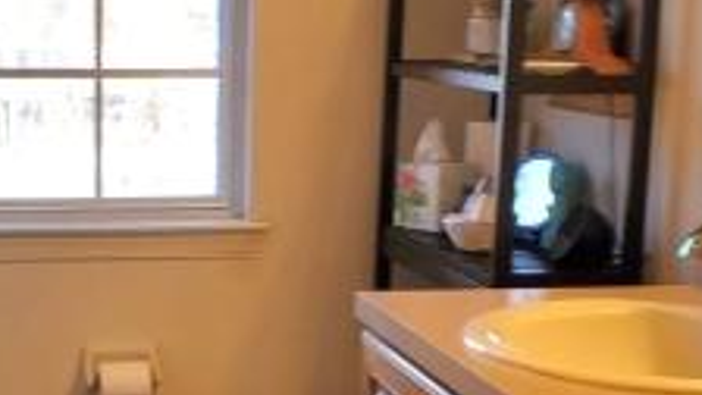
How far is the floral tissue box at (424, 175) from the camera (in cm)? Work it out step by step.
Edge pixels: (438, 118), (424, 231)
True span: about 22.0 cm
Span in the image = sqrt((438 - 424)^2 + (231 - 118)^2) = 114 px
Focal length: about 1430 px
Distance from the camera = focal length * true span / span in the image = 1430 * 22.0 / 114 = 276.0 cm
